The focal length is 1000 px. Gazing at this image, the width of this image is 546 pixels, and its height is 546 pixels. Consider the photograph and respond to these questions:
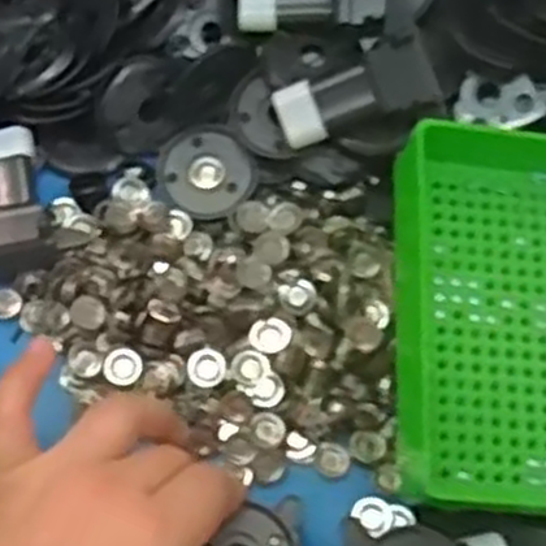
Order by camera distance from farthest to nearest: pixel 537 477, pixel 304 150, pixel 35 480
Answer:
pixel 304 150 → pixel 537 477 → pixel 35 480

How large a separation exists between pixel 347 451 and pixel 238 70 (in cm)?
17.1

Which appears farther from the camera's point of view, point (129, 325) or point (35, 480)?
point (129, 325)

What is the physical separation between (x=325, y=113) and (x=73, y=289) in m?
0.128

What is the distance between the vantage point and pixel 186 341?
40.9 centimetres

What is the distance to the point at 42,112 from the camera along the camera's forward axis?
1.397ft

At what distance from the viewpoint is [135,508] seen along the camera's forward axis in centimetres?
31.2

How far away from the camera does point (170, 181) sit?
17.39 inches

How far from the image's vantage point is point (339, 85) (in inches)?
16.56

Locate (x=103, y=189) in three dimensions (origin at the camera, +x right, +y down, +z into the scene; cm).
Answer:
(-7.4, -3.6, 43.1)

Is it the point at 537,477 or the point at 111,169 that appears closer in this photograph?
the point at 537,477

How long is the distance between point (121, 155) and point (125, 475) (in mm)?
169

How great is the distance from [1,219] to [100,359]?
0.071 meters

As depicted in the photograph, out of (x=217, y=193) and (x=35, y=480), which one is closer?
(x=35, y=480)

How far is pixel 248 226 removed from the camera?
430mm

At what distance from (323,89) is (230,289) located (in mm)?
92

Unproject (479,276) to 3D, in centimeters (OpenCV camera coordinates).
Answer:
(8.2, 0.1, 41.7)

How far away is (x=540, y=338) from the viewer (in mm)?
413

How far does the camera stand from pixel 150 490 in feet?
1.059

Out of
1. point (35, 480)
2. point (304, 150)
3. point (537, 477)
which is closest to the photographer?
point (35, 480)

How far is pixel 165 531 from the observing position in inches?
12.06

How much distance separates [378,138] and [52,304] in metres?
0.154

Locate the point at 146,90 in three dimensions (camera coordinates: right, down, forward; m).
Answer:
(-0.055, -0.080, 0.434)
